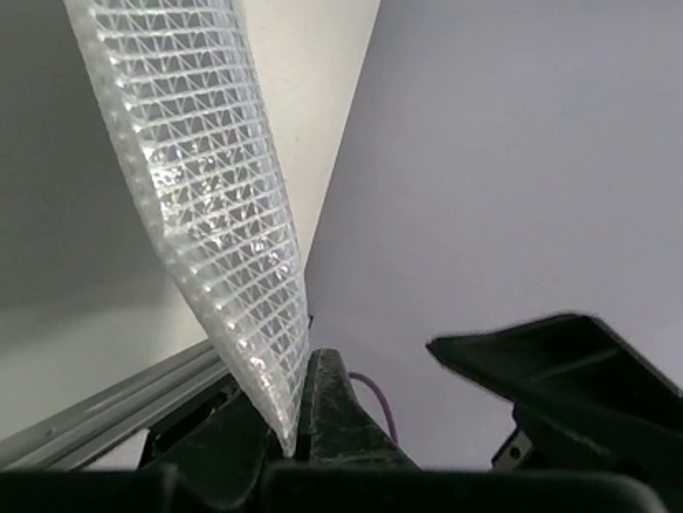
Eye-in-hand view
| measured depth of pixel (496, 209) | 75 centimetres |
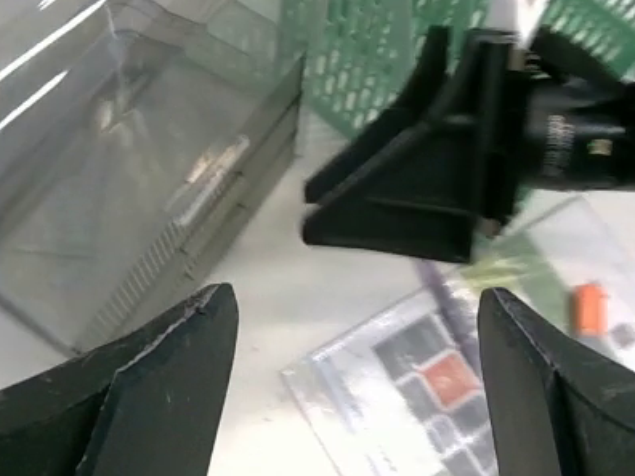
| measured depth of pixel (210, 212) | 43 centimetres |
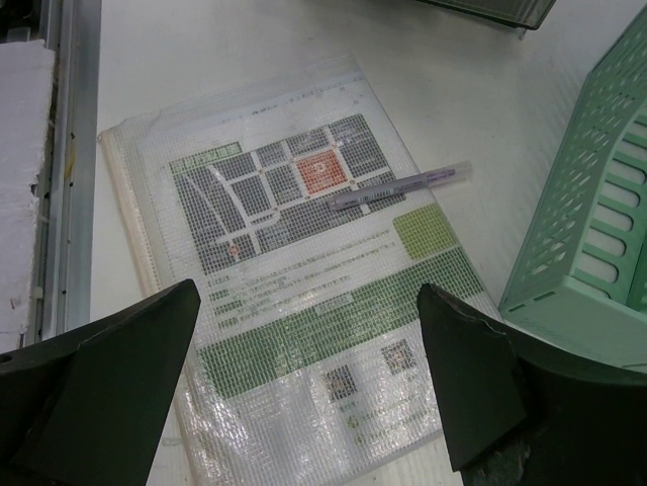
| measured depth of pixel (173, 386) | 13 centimetres |
